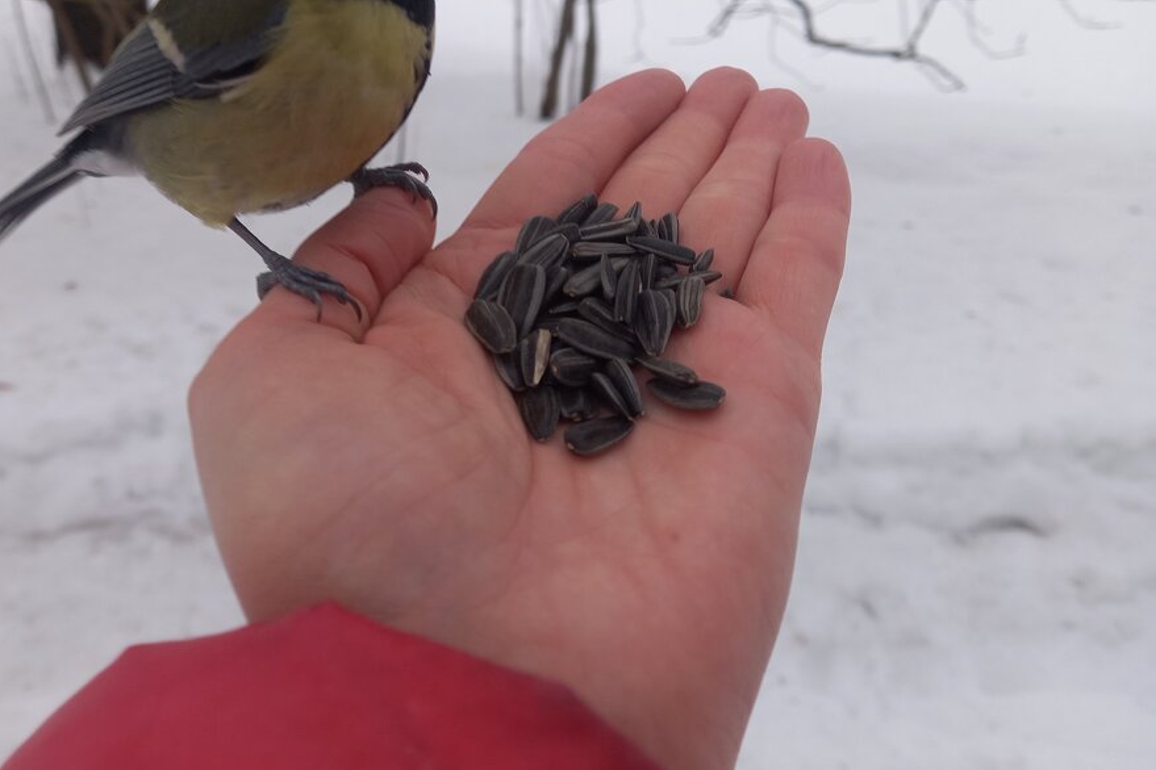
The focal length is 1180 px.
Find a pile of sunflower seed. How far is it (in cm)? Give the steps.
Pixel: (593, 319)
Opposite edges: (543, 440), (633, 205)
Size in the image = √((633 − 543)² + (440 − 205)²) = 252 px
True size ≈ 5.2 cm
Distance from the camera = focal length × true size ÷ size in the image = 1180 × 5.2 ÷ 252 = 24.3 cm
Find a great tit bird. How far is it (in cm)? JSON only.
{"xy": [275, 49], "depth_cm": 21.6}
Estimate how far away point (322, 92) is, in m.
0.214
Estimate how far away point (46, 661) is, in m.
0.288
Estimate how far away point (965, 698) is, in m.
0.282
